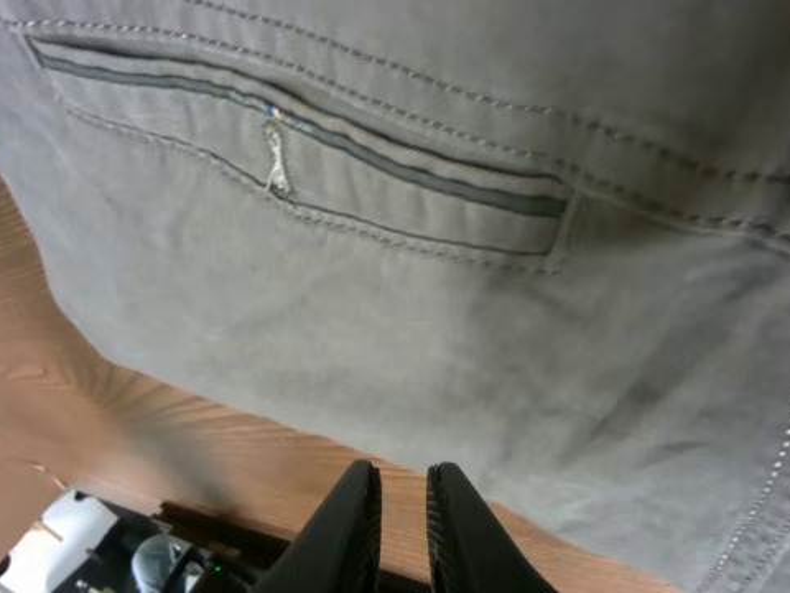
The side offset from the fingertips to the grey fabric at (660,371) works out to 5.8 centimetres right.
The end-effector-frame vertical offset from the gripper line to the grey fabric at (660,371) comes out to 0.6 centimetres up.
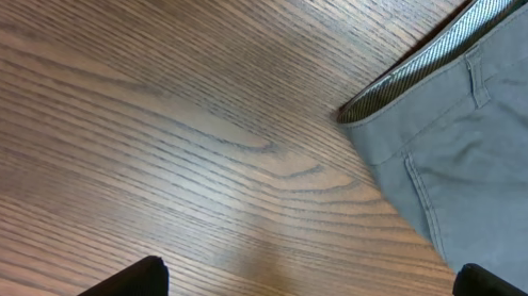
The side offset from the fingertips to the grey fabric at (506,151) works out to 14.6 centimetres right.
